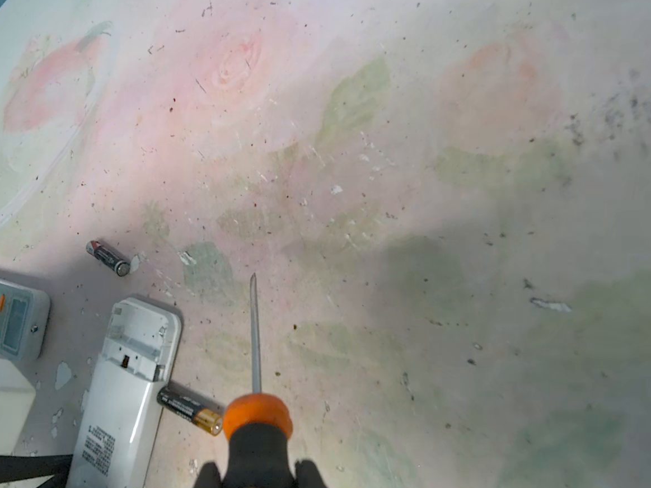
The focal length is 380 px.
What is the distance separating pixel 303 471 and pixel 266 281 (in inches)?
5.11

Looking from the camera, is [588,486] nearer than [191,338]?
Yes

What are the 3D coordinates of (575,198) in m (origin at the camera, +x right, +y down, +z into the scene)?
(0.091, -0.015, 0.162)

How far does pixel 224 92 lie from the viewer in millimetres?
243

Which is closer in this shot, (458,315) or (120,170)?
(458,315)

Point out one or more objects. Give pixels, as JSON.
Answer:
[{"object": "screwdriver", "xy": [256, 419]}]

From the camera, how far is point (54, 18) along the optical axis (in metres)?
0.36

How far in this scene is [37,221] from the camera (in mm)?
301

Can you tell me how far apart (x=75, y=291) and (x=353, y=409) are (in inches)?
8.88

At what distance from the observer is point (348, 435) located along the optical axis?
0.557 feet

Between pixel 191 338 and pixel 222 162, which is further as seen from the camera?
pixel 222 162

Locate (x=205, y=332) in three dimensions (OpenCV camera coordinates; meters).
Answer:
(-0.069, 0.048, 0.206)

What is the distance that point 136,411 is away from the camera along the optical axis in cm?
19.6

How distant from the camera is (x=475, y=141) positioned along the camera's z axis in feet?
0.59

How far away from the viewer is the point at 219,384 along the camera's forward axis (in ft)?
0.64

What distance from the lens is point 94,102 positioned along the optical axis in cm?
30.2

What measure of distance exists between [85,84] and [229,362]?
0.918ft

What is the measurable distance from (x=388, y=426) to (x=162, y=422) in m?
0.13
